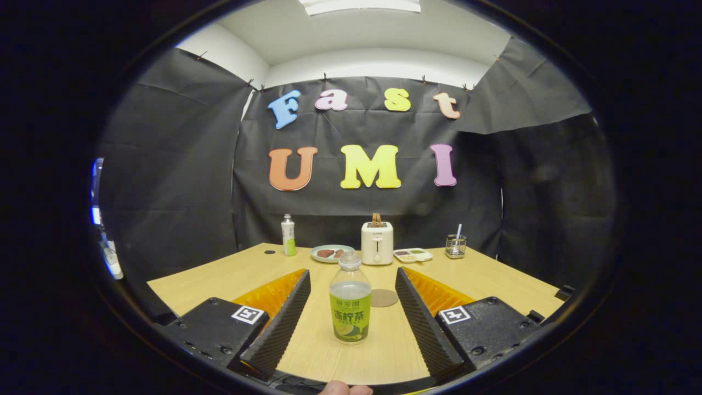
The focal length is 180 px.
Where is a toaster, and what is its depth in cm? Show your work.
Position in the image: (377, 242)
Endpoints: (361, 243), (393, 243)
Size in pixels = 393 − 361 = 32 px
True size ≈ 11.9 cm
Depth = focal length × true size / size in pixels = 180 × 11.9 / 32 = 66.9 cm
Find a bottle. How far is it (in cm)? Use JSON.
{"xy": [349, 298], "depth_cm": 18.9}
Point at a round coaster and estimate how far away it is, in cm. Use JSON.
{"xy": [384, 297], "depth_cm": 37.1}
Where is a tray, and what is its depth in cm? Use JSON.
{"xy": [413, 254], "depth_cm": 70.2}
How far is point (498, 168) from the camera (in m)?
0.894
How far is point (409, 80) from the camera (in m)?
0.987
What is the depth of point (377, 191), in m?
0.966
